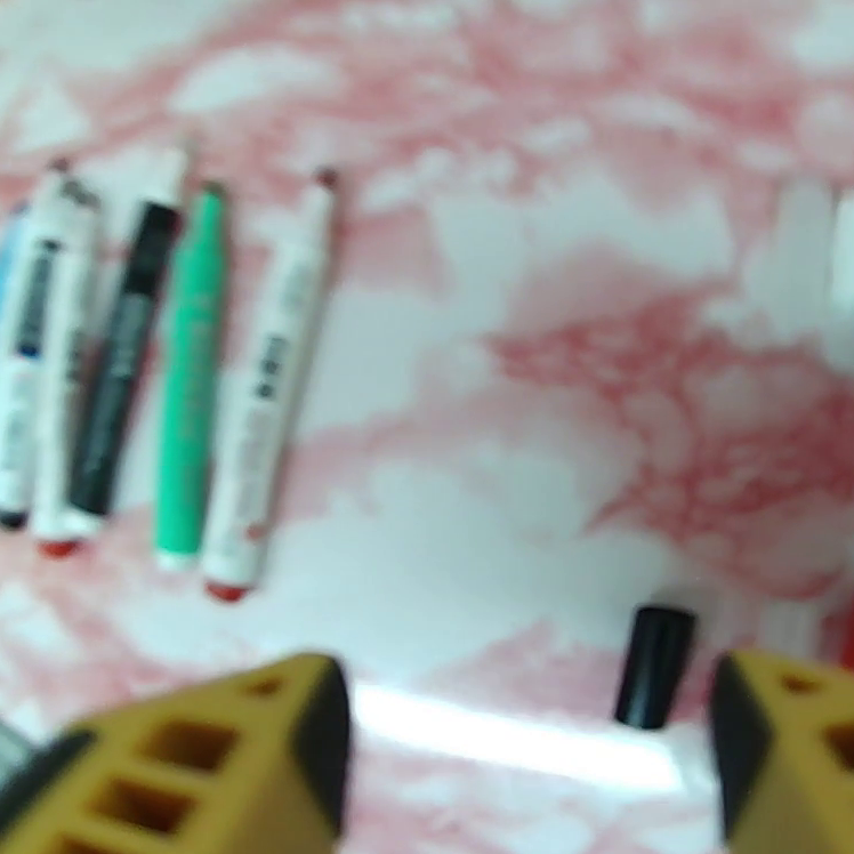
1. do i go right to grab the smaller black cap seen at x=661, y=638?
Yes
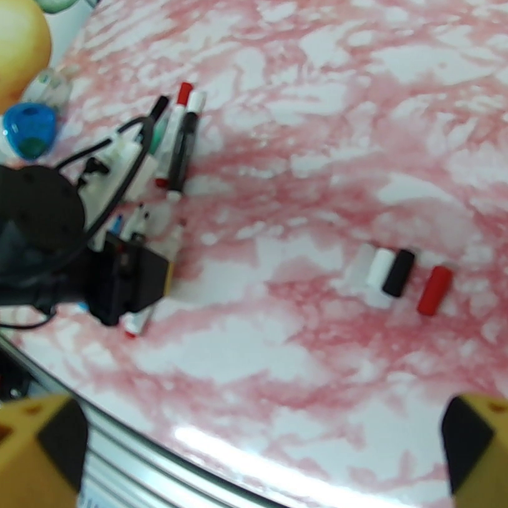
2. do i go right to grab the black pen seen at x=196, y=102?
No
